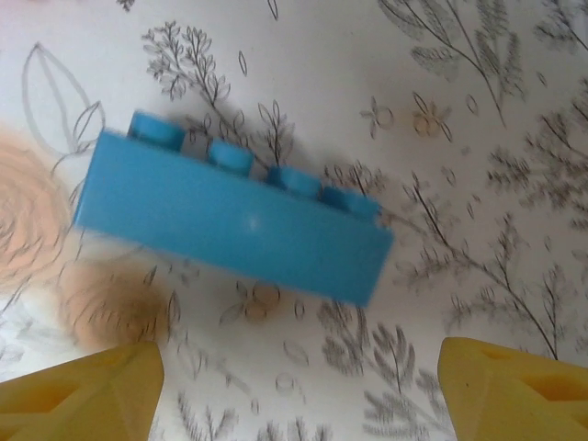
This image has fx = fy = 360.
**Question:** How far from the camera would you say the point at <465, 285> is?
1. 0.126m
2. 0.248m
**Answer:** 1

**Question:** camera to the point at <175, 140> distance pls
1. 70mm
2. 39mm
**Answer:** 1

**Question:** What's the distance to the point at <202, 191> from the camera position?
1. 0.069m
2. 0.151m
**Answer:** 1

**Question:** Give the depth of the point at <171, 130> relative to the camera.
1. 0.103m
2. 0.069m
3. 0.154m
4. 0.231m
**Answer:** 2

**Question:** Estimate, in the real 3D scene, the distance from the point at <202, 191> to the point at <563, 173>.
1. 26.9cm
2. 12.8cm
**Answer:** 2

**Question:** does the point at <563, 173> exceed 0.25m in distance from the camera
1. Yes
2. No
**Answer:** 2

